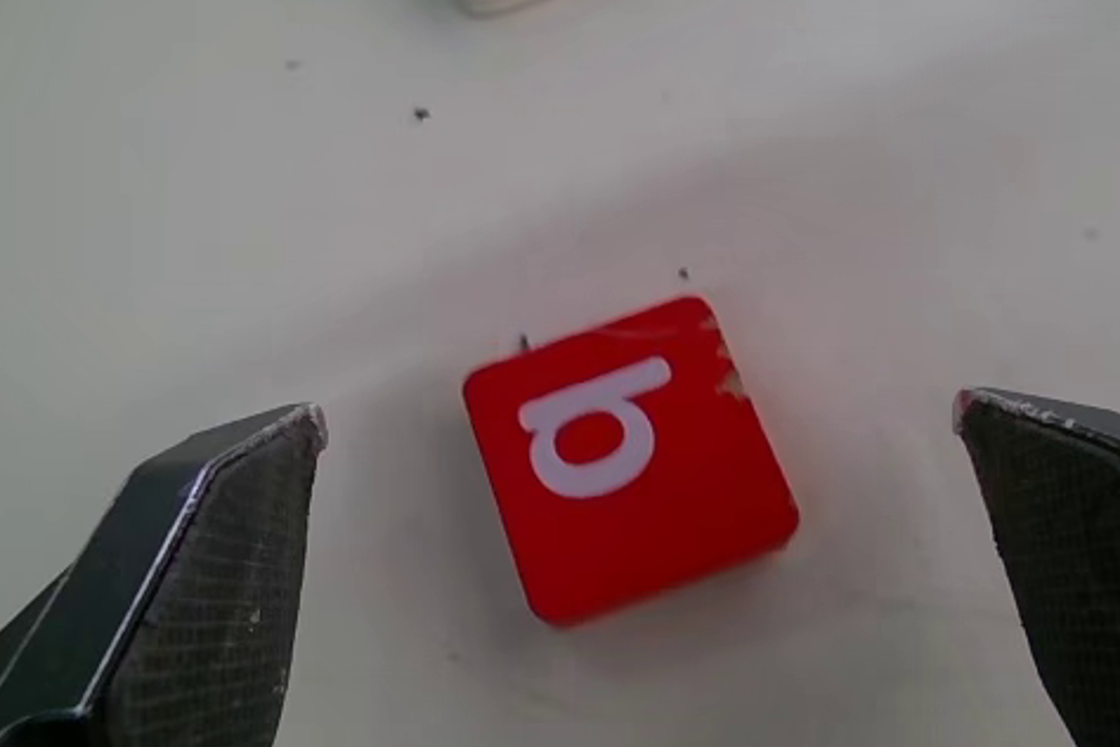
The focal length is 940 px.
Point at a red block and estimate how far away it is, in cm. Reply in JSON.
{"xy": [634, 471], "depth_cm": 10.6}
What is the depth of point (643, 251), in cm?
12.9
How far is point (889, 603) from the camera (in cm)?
10.4
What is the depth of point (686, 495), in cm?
10.5
